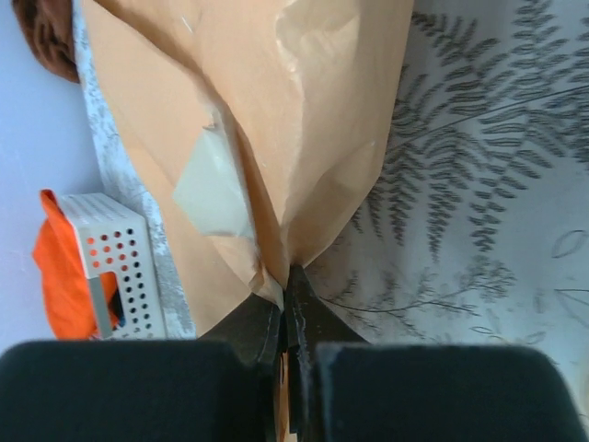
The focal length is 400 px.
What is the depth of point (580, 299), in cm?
12.6
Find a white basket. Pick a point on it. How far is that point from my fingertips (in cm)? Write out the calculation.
Where the fingertips would meet: pixel (286, 274), depth ~ 14.9 cm
White basket: pixel (109, 227), depth ~ 48.2 cm
Forward = object depth - fingertip depth = 48.2 - 14.9 = 33.3 cm
Right of the fingertips ~ -21.6 cm
Down from the fingertips ~ -1.6 cm
Distance = sqrt(forward**2 + right**2 + down**2) = sqrt(33.3**2 + (-21.6)**2 + (-1.6)**2) = 39.7 cm
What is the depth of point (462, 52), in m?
0.140
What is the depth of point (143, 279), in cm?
51.6
